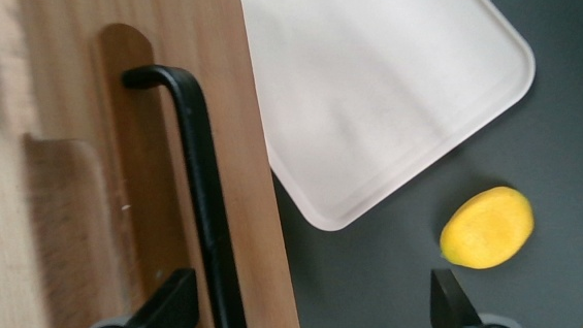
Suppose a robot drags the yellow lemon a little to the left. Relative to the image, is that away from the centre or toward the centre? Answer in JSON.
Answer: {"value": "toward the centre"}
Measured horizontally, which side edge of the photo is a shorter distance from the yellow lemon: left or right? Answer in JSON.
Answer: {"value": "right"}
